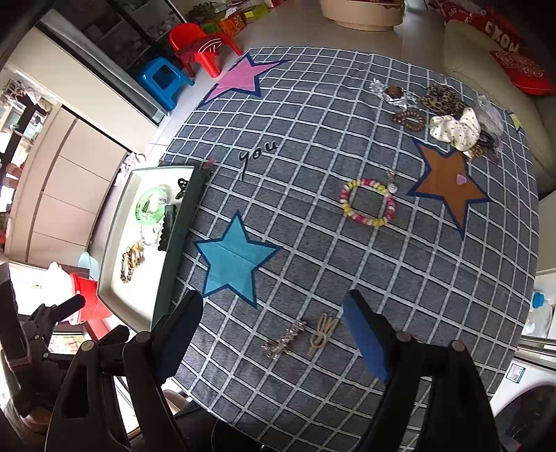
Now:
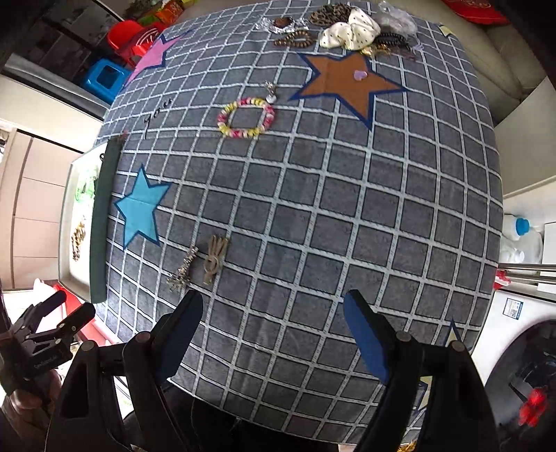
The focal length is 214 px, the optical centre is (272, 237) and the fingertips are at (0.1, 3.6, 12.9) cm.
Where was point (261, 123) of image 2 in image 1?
[382, 212]
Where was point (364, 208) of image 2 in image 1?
[446, 308]
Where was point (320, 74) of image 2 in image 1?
[431, 170]
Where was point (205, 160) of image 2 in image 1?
[324, 235]
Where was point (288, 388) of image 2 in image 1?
[352, 436]
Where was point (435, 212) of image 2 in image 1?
[488, 312]
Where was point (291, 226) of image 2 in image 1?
[395, 317]
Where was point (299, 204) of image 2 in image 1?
[405, 300]
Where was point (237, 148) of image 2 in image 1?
[359, 235]
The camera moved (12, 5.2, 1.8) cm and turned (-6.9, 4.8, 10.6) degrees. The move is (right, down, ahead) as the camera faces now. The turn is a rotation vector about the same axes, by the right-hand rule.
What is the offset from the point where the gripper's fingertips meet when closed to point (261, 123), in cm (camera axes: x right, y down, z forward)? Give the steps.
Match in image 1: (382, 212)
Lens distortion: too large to triangulate
Depth ≈ 22.7 cm
Right of the camera ≈ -1.3 cm
Down from the camera ≈ -13.5 cm
From the fingertips = (right, down, depth) - fingertips = (-1.3, -13.5, 22.7) - (0.1, 3.6, 12.9) = (-1.4, -17.1, 9.8) cm
If I closed now, would that point be between the fingertips? no
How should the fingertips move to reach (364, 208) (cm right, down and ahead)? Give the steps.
Match in image 1: (446, 308)
Lens distortion: too large to triangulate
Depth ≈ 19.4 cm
Right of the camera ≈ 9.0 cm
Down from the camera ≈ -2.8 cm
From the fingertips = (right, down, depth) - fingertips = (9.0, -2.8, 19.4) - (0.1, 3.6, 12.9) = (8.9, -6.4, 6.5) cm
If I closed now, would that point be between the fingertips? no
